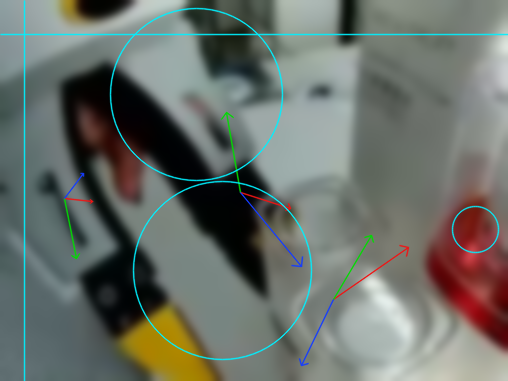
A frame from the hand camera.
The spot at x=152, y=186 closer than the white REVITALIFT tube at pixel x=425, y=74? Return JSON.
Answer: {"result": false}
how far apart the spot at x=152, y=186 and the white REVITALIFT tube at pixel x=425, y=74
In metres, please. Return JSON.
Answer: {"result_m": 0.270}
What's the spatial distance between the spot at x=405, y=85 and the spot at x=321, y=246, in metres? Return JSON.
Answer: {"result_m": 0.045}
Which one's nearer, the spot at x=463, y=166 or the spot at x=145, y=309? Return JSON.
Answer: {"result": "spot at x=463, y=166"}
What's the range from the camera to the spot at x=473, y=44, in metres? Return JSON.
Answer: {"result_m": 0.072}
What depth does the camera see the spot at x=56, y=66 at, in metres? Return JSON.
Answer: {"result_m": 0.112}
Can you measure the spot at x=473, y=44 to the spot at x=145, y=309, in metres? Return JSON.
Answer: {"result_m": 0.113}
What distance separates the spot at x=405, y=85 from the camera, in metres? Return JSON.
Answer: {"result_m": 0.096}
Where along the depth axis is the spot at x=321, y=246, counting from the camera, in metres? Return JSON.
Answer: {"result_m": 0.095}
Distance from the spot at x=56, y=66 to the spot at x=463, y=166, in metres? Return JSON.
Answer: {"result_m": 0.113}
